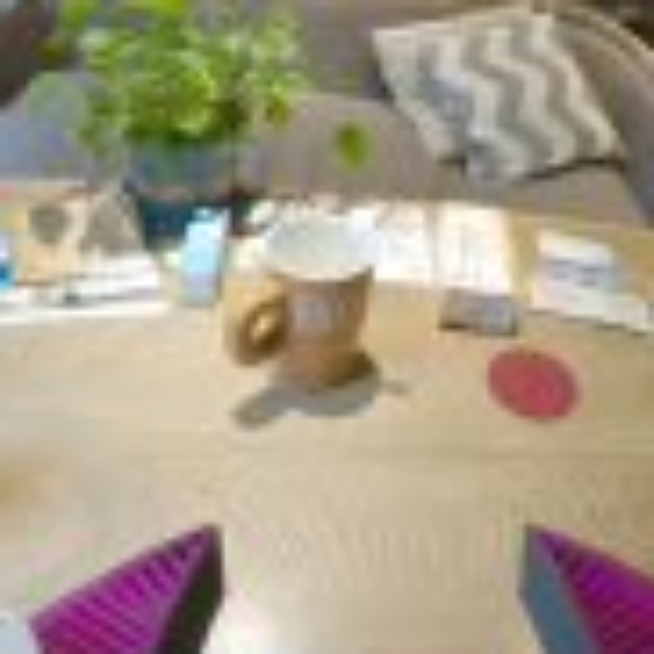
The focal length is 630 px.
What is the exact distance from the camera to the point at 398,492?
0.469 m

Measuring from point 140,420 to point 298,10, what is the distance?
130.6cm

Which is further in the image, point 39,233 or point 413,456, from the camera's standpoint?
point 39,233

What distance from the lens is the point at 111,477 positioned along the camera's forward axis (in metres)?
0.459

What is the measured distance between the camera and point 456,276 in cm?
58.8

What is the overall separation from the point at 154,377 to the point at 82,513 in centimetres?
14.9

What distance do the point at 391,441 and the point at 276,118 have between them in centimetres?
40.3

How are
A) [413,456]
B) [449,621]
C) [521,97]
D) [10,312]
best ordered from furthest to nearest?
[521,97], [10,312], [413,456], [449,621]

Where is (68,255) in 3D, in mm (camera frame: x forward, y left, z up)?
(639, 282, 75)

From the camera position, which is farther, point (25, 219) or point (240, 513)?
point (25, 219)

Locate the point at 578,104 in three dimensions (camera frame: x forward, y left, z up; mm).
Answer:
(1322, -583, 521)

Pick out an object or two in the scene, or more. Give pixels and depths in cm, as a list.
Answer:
- tabletop (362,564): 42.1 cm

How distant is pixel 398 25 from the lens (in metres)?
1.465

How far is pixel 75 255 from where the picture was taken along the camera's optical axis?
0.641 meters

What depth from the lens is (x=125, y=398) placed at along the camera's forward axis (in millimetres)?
518

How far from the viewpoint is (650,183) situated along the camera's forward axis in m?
1.252

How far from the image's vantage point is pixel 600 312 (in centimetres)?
64.2

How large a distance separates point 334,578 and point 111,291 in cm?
36.6
